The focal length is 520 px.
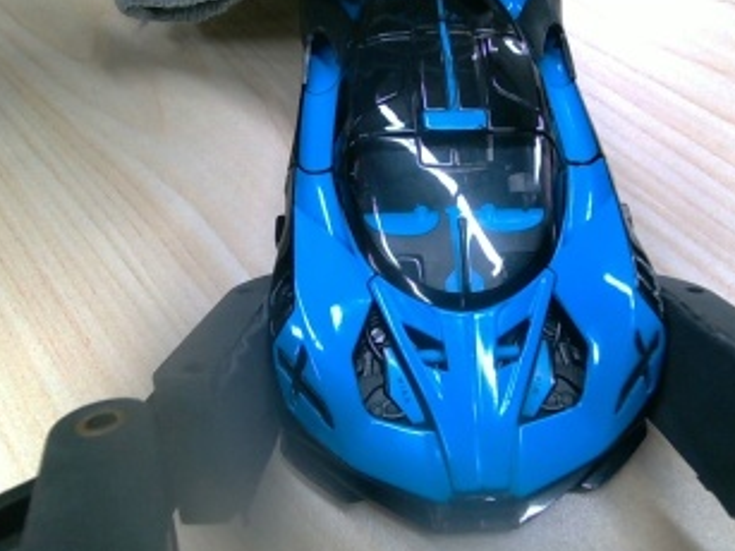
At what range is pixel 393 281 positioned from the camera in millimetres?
78

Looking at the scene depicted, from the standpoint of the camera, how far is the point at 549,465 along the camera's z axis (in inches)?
2.65

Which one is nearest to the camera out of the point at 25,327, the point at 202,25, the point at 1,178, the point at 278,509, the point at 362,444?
the point at 362,444

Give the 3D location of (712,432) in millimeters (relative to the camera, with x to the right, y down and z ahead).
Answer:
(47, 22, 67)

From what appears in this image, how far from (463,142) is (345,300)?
0.031m

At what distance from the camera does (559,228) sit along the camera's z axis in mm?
79

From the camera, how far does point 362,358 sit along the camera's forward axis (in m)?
0.075

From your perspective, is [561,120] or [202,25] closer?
[561,120]

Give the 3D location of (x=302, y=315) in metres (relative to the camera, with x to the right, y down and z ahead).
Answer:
(-0.009, 0.006, 0.077)

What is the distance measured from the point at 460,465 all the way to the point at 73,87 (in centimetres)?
15.7

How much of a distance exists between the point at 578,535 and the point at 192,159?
0.408 feet

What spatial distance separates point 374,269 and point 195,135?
0.090 metres

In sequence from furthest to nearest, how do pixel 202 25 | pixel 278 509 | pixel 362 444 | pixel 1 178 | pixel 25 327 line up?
1. pixel 202 25
2. pixel 1 178
3. pixel 25 327
4. pixel 278 509
5. pixel 362 444

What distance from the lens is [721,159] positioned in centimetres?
12.7

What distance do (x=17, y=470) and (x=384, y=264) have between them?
0.270 feet

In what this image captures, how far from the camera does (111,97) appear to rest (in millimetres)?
156

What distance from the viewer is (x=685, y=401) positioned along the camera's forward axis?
7.2cm

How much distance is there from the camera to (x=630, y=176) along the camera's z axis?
4.99 inches

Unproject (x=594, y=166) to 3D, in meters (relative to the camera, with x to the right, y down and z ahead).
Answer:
(0.038, -0.018, 0.084)

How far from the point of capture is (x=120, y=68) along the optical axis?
0.163m

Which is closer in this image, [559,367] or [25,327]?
[559,367]

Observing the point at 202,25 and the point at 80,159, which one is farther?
the point at 202,25

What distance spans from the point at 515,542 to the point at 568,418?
0.111 ft
